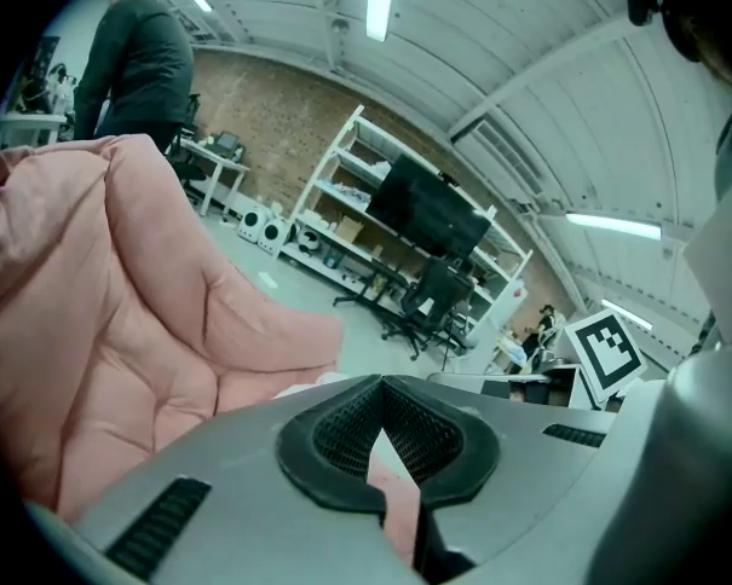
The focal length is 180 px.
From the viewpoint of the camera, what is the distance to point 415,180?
1613 mm

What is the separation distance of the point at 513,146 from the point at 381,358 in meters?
2.802

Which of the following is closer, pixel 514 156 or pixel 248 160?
pixel 514 156

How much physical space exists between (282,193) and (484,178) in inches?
118.98

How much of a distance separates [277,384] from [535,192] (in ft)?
10.653

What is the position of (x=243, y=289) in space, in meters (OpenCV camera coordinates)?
(-0.276, -0.006, 0.376)

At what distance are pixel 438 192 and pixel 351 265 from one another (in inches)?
61.05

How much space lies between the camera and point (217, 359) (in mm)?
340

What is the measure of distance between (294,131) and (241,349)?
9.748 ft

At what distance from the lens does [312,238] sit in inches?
90.40

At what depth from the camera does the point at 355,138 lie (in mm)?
2022

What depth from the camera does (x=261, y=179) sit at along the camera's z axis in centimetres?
220.6

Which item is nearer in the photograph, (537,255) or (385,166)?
(385,166)

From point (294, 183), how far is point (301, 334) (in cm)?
258.7

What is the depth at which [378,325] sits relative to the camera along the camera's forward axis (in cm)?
205.5

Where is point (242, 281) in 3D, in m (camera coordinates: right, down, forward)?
(-0.284, -0.025, 0.381)

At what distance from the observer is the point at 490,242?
2695 mm

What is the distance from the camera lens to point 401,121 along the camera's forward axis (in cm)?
197.7

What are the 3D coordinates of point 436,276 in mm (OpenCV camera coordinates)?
(668, -155, 1668)

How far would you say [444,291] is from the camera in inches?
65.43
